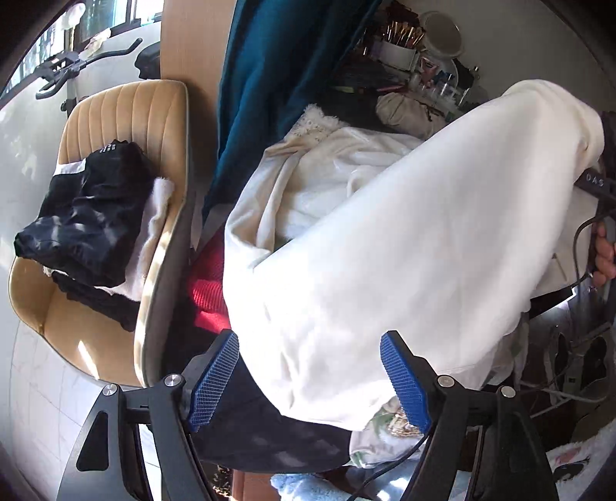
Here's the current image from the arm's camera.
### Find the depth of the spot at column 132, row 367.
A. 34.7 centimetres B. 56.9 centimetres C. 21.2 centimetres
A.

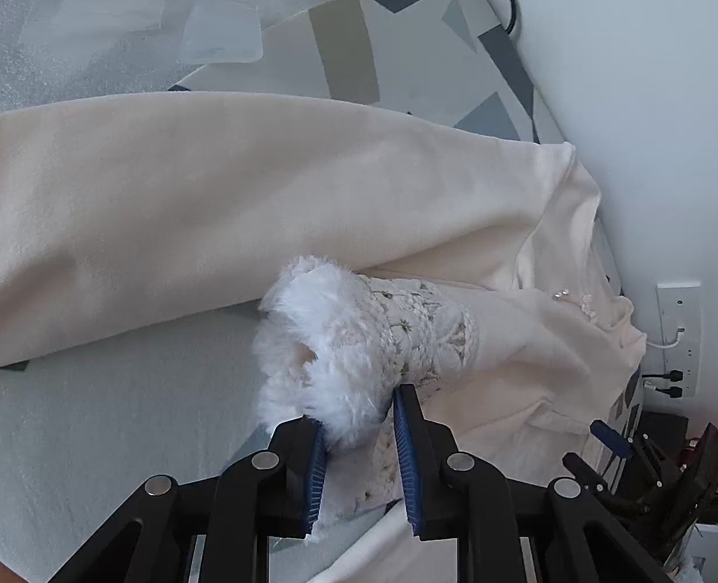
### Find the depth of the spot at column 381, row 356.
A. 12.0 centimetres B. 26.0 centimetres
A.

